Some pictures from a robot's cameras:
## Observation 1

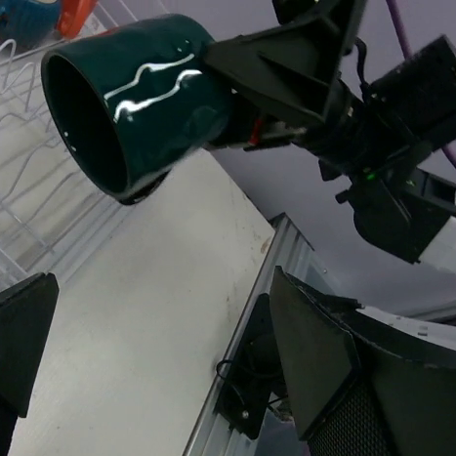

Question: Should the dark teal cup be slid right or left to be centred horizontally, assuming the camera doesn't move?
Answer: right

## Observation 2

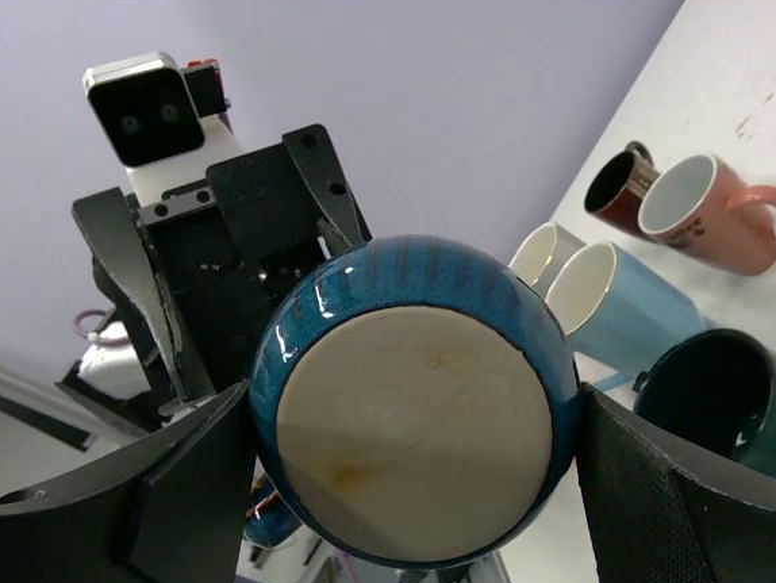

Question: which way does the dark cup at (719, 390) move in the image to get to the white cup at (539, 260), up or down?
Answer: up

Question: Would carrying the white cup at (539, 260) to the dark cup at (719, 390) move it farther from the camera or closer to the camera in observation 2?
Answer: closer

